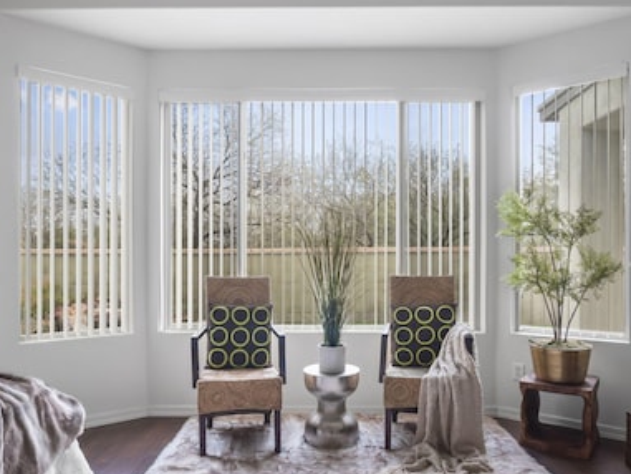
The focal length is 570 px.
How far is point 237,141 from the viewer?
179 inches

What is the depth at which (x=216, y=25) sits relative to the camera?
13.2 feet

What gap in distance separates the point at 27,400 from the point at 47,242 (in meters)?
2.08

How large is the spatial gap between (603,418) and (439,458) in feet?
4.67

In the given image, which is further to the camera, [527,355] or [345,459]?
[527,355]

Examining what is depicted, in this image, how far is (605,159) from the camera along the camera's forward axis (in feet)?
13.1

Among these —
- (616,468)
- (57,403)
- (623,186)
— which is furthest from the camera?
(623,186)

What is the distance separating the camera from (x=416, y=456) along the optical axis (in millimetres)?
3256

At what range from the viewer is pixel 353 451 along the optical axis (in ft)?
11.4

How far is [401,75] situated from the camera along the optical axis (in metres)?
4.50

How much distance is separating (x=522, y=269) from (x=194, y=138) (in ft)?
8.68

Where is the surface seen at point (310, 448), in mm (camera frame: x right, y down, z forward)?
(-31, 1321, 3539)

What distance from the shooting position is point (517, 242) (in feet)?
14.0

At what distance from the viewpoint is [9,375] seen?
2.47 metres

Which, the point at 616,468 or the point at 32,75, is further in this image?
the point at 32,75

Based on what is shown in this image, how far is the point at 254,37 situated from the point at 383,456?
303cm

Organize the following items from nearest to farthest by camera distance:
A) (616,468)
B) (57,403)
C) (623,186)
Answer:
(57,403) → (616,468) → (623,186)

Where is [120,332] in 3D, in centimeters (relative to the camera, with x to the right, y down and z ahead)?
(-150, 73, 436)

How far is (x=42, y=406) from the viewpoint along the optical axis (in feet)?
7.59

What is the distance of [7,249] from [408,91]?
313 centimetres

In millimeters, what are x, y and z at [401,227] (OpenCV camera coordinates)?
(682, -70, 4526)

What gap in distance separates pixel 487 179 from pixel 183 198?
94.1 inches

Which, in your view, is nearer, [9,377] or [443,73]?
[9,377]
